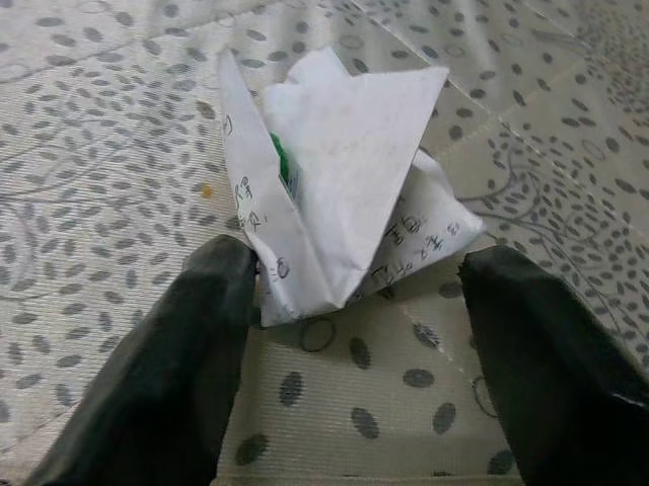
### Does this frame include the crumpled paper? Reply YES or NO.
YES

